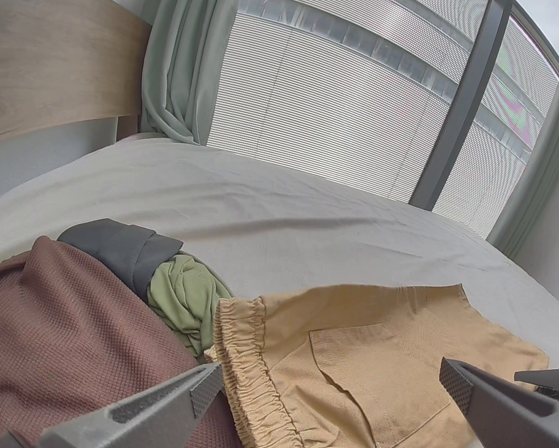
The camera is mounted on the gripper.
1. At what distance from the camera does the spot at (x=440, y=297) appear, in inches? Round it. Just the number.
14
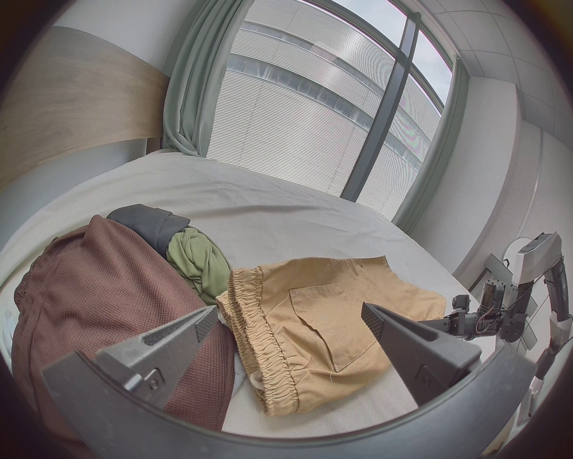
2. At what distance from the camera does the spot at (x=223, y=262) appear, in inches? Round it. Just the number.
9
